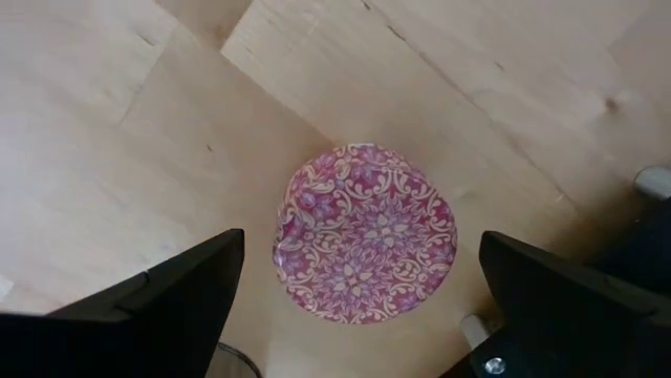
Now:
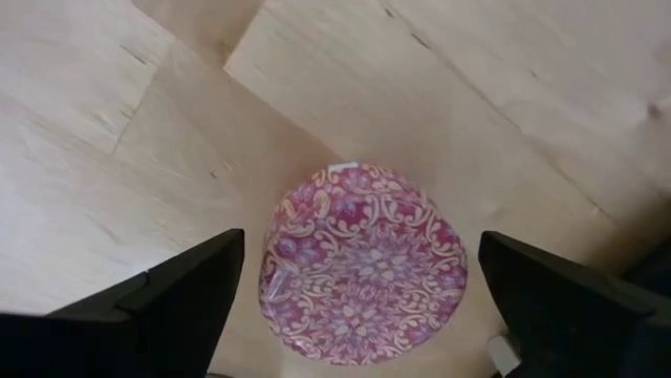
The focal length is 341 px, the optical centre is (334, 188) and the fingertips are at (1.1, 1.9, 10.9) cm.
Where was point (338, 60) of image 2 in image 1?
[322, 47]
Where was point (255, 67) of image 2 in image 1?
[248, 52]
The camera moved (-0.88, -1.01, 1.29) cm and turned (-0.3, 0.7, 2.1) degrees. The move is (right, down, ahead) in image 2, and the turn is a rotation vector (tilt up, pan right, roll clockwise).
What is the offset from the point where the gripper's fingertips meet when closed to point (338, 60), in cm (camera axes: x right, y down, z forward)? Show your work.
Match in image 1: (322, 47)
Lens distortion: small
Corrected for the turn = (322, 47) rotated by (0.3, -0.7, -2.1) degrees = (313, 45)
Disparity in x = 313 − 338 = -25 px
Pixels from centre = 313 − 334 = -21 px
Depth = (focal length × move right − pixels from centre × move ahead) / disparity = (341 × (-0.88) − (-21) × 1.29) / (-25) = (-300.08 − (-27.09)) / (-25) = -272.99 / (-25) = 10.9 cm
Right of the camera = (x − centre x) × depth / focal length = (338 − 334) × 10.9 / 341 = 0.1 cm
Down from the camera = (y − centre y) × depth / focal length = (60 − 188) × 10.9 / 341 = -4.1 cm
From the fingertips = (right, down, depth) − fingertips = (0.1, -4.1, 10.9) − (1.1, 1.9, 10.9) = (-1.0, -6.0, 0.0) cm
Between the fingers? no
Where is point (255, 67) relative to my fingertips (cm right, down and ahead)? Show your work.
Match in image 1: (248, 52)
Lens distortion: small
Corrected for the turn = (248, 52) rotated by (0.3, -0.7, -2.1) degrees = (238, 53)
Disparity in x = 238 − 255 = -17 px
Pixels from centre = 238 − 334 = -96 px
Depth = (focal length × move right − pixels from centre × move ahead) / disparity = (341 × (-0.88) − (-96) × 1.29) / (-17) = (-300.08 − (-123.84)) / (-17) = -176.24 / (-17) = 10.4 cm
Right of the camera = (x − centre x) × depth / focal length = (255 − 334) × 10.4 / 341 = -2.4 cm
Down from the camera = (y − centre y) × depth / focal length = (67 − 188) × 10.4 / 341 = -3.7 cm
From the fingertips = (right, down, depth) − fingertips = (-2.4, -3.7, 10.4) − (1.1, 1.9, 10.9) = (-3.5, -5.6, -0.5) cm
Between the fingers? no
